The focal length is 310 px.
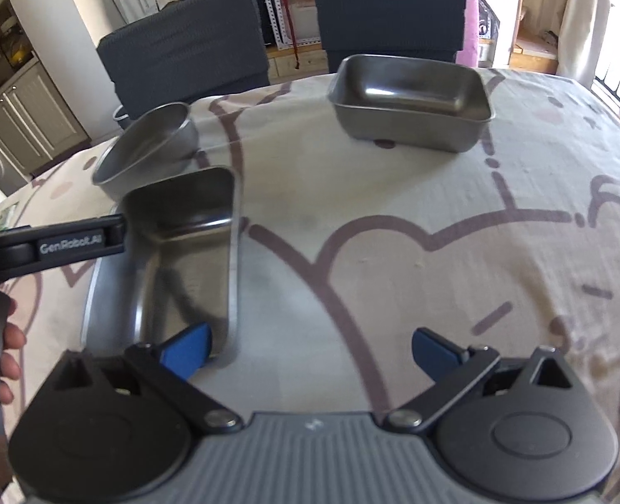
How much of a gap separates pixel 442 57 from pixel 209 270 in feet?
2.77

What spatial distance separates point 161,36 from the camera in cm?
51.9

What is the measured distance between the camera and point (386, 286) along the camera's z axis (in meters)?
0.19

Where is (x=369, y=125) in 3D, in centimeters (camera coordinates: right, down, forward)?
(4.9, -10.5, 24.0)

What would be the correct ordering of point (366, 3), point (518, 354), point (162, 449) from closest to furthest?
1. point (162, 449)
2. point (518, 354)
3. point (366, 3)

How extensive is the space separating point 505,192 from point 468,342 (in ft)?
0.43

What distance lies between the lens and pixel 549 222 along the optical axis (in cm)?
19.4

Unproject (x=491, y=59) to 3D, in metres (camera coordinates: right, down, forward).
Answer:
(1.267, -1.360, 1.596)

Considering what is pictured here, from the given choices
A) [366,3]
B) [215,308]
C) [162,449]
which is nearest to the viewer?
[162,449]

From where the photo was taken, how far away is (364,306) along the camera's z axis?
18.7 centimetres

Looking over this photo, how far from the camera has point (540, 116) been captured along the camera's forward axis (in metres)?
0.26

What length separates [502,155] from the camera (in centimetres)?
23.5

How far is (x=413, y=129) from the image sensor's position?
23.0 cm

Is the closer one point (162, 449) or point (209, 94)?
point (162, 449)

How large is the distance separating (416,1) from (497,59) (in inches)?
65.30

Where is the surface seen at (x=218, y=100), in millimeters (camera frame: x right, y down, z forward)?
(-110, -181, 329)

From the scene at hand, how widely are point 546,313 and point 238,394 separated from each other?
206mm

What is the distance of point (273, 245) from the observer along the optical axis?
220 mm

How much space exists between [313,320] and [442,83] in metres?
0.26

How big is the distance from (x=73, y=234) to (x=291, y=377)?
0.510ft

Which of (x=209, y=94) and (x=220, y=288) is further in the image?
(x=209, y=94)

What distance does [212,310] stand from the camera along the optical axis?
0.20 metres
